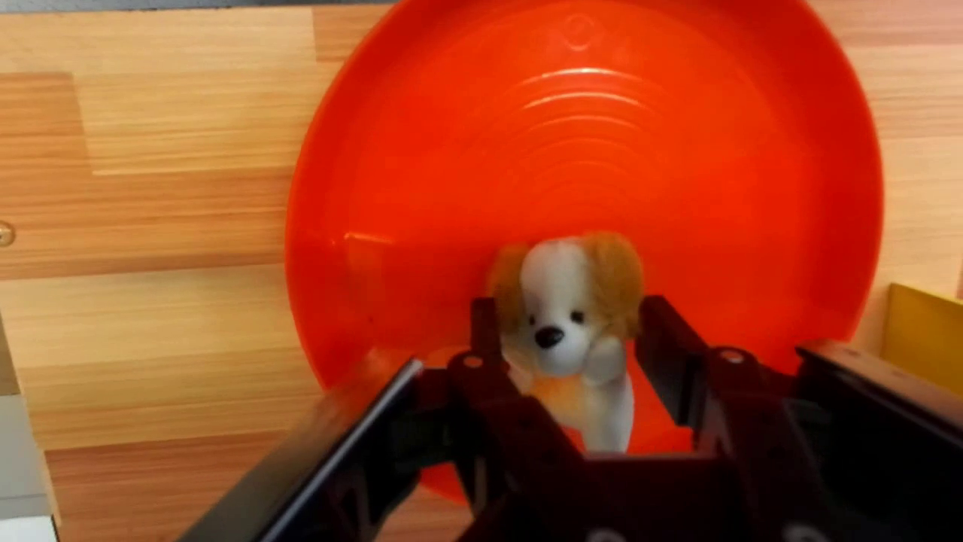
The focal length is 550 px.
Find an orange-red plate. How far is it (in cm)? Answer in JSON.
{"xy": [587, 181], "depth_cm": 18.2}
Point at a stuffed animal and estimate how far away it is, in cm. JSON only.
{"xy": [559, 300], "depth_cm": 16.5}
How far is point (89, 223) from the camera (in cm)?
17.3
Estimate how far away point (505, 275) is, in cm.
17.5
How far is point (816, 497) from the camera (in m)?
0.08
